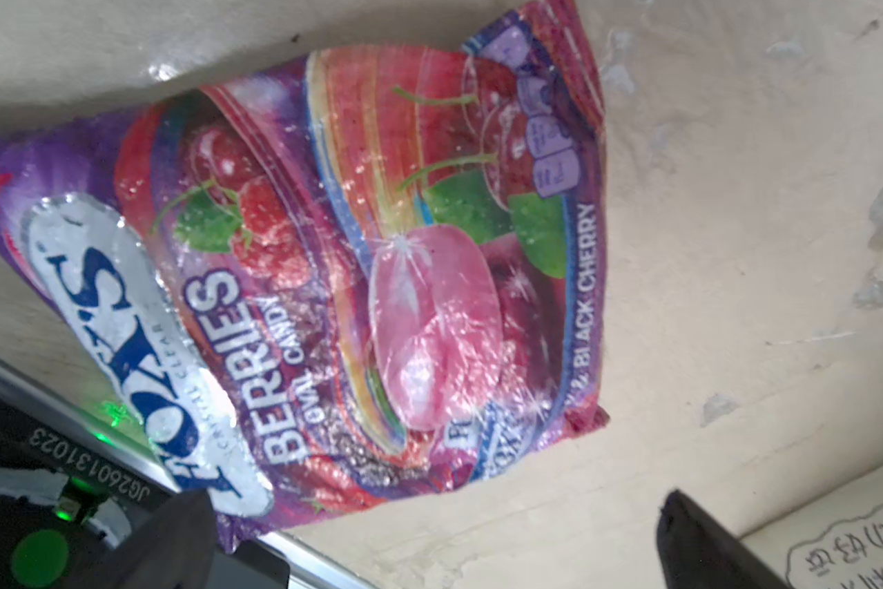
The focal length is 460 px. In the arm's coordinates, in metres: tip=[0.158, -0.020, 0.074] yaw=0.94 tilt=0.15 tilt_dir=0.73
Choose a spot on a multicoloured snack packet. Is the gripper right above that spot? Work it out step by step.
Multicoloured snack packet: at (313, 245)
Going straight down, the gripper lands at: (413, 421)
Offset right in the image: about -0.020 m
Offset up in the image: about 0.044 m
Image right, in the arm's axes = (cos(yaw), sin(yaw)) = (cos(0.94), sin(0.94)) = (0.590, 0.808)
Image up, in the arm's axes = (-sin(yaw), cos(yaw)) = (-0.808, 0.590)
Move = offset right * image right + offset up * image up = -0.020 * (0.590, 0.808) + 0.044 * (-0.808, 0.590) = (-0.047, 0.010) m
Target = tip + move = (0.158, -0.020) + (-0.047, 0.010) = (0.111, -0.010) m
Length of the move = sqrt((-0.047)^2 + 0.010^2) = 0.048 m
Lined up (within 0.02 m)? 0.048 >= 0.02, so no
